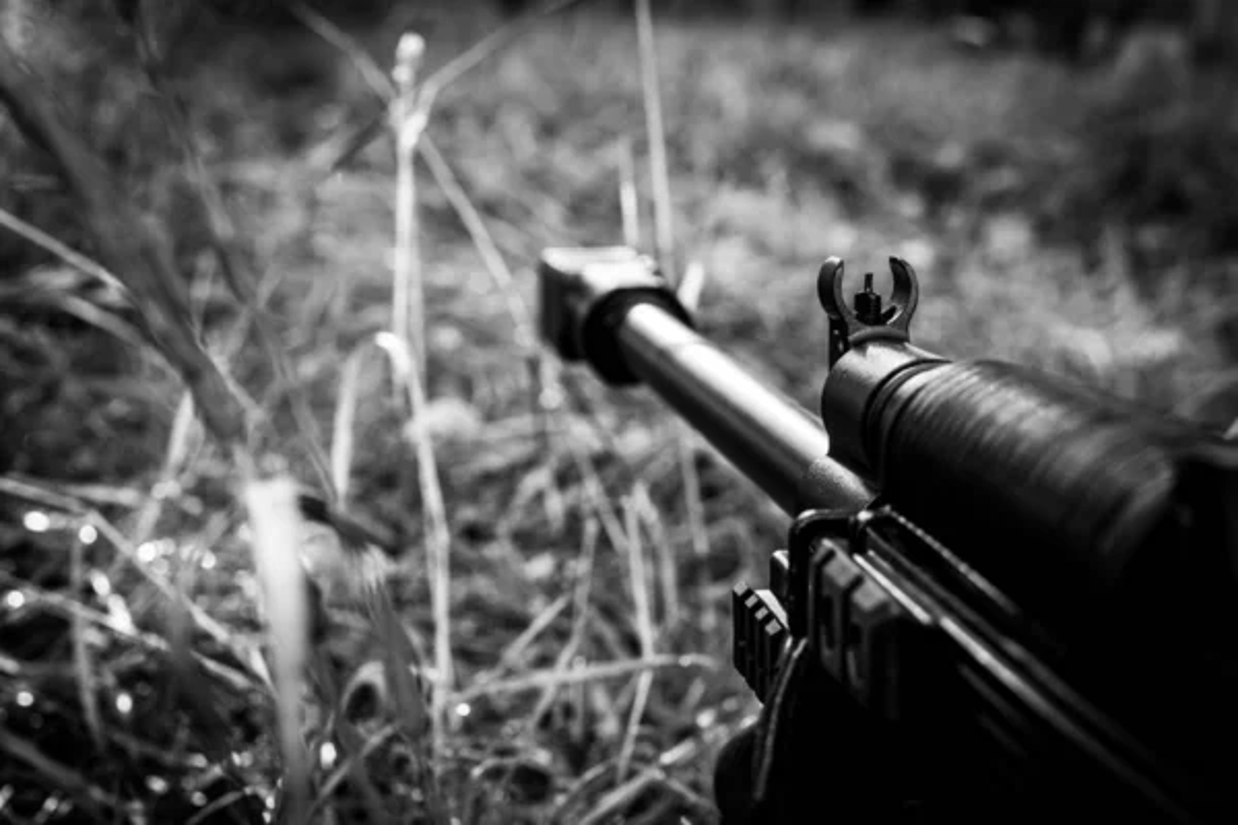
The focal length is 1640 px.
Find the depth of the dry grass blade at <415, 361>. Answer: Roughly 26.9in from the viewpoint.
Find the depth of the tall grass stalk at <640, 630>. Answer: Roughly 23.9in from the viewpoint.
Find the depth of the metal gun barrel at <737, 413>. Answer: Roughly 20.2in from the viewpoint.
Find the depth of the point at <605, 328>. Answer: Roughly 25.3in from the viewpoint.
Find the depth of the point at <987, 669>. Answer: Roughly 14.8in from the viewpoint.
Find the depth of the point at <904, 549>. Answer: Roughly 15.9in from the viewpoint.
